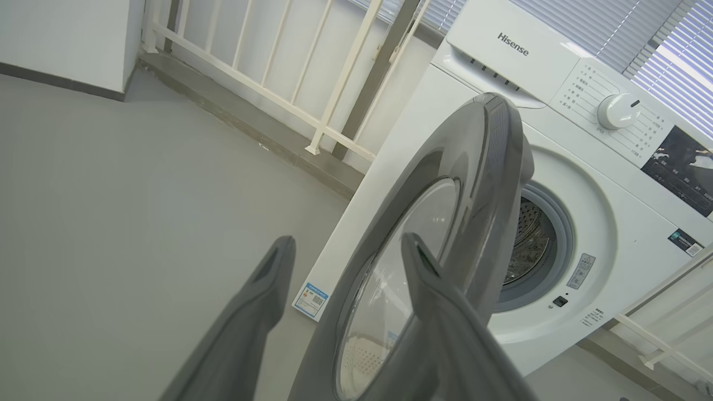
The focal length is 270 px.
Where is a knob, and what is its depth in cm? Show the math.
Pixel: (620, 107)
Edges: (597, 114), (640, 108)
Span in pixels = √((640 − 597)² + (114 − 108)²) = 43 px
Actual span ≈ 5.9 cm
Depth = focal length × actual span ÷ span in pixels = 270 × 5.9 ÷ 43 = 37.0 cm
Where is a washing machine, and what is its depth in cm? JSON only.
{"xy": [613, 209], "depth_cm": 43.4}
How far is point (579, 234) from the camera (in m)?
0.473
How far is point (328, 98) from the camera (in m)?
1.173
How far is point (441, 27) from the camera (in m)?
1.020
